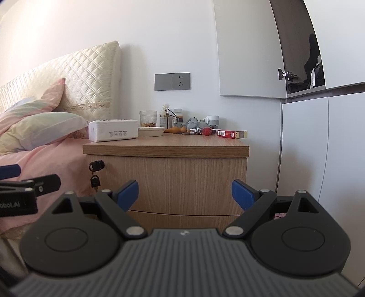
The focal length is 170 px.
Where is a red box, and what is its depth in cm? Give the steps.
Location: (231, 134)
Opposite edges: (216, 134), (247, 134)
Size in the image = 247 - 216 = 31 px
True size ≈ 9.5 cm
Depth = focal length · true size / size in the image = 170 · 9.5 / 31 = 52.1 cm
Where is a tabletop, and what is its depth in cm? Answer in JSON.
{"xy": [166, 145], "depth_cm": 35.4}
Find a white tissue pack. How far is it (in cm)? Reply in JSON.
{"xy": [113, 130], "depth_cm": 44.3}
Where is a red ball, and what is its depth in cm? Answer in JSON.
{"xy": [207, 131], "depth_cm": 57.4}
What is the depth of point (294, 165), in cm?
63.9
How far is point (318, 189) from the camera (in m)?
0.442
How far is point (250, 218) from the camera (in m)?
0.063
